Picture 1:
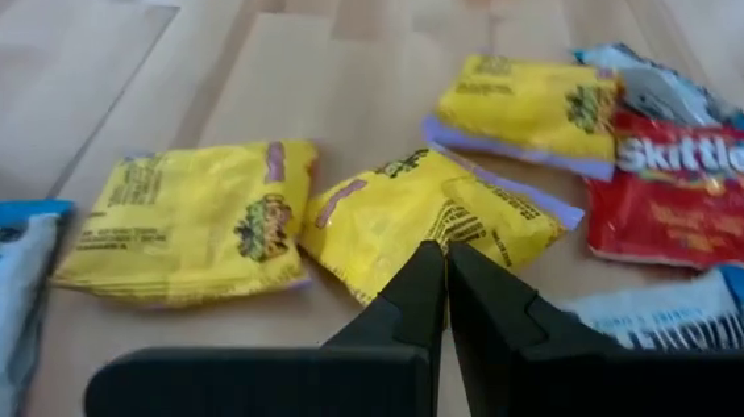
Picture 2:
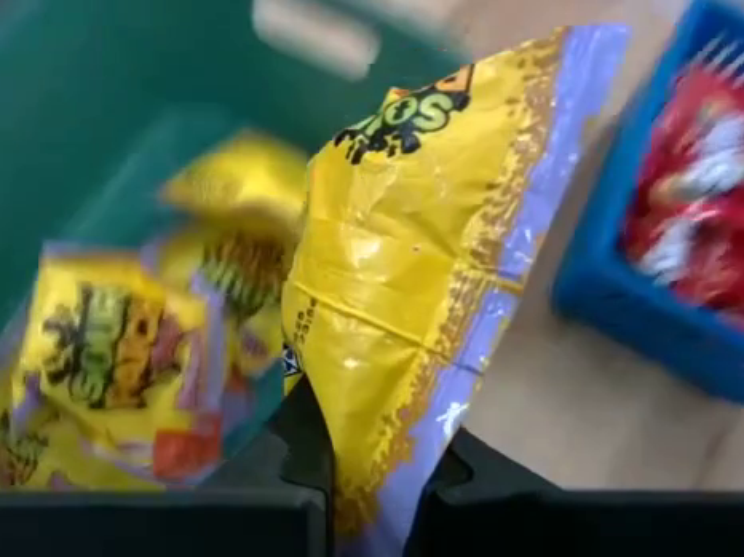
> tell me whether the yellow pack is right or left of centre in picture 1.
left
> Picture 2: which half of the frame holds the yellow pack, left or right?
left
